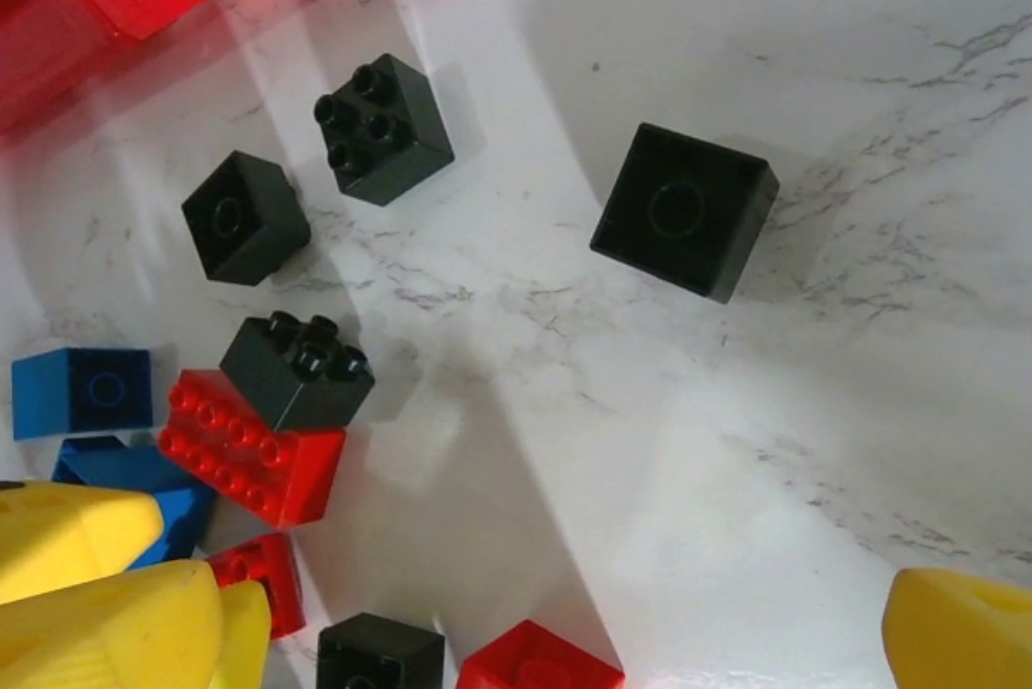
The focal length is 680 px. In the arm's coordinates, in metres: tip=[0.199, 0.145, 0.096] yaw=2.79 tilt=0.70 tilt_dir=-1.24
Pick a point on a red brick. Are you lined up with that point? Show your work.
Red brick: at (533, 688)
Spot straight below the gripper: (713, 514)
Error right in the image ≈ -0.037 m
Error up in the image ≈ -0.039 m
Image right, in the arm's axes = (cos(yaw), sin(yaw)) = (cos(2.79), sin(2.79)) = (-0.939, 0.344)
Image up, in the arm's axes = (-sin(yaw), cos(yaw)) = (-0.344, -0.939)
Move = error right · image right + error up · image up = -0.037 · (-0.939, 0.344) + (-0.039) · (-0.344, -0.939) = (0.048, 0.024) m
Target = tip + move = (0.199, 0.145) + (0.048, 0.024) = (0.247, 0.169) m
Length of the move = √(0.048² + 0.024²) = 0.054 m
Lined up (within 0.02 m)? 0.054 ≥ 0.02, so no
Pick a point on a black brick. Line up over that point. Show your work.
Black brick: at (378, 681)
Spot straight below the gripper: (713, 514)
Error right in the image ≈ -0.088 m
Error up in the image ≈ -0.048 m
Image right, in the arm's axes = (cos(yaw), sin(yaw)) = (cos(2.79), sin(2.79)) = (-0.939, 0.344)
Image up, in the arm's axes = (-sin(yaw), cos(yaw)) = (-0.344, -0.939)
Move = error right · image right + error up · image up = -0.088 · (-0.939, 0.344) + (-0.048) · (-0.344, -0.939) = (0.099, 0.015) m
Target = tip + move = (0.199, 0.145) + (0.099, 0.015) = (0.298, 0.160) m
Length of the move = √(0.099² + 0.015²) = 0.100 m
Lined up already (within 0.02 m)? 0.100 ≥ 0.02, so no
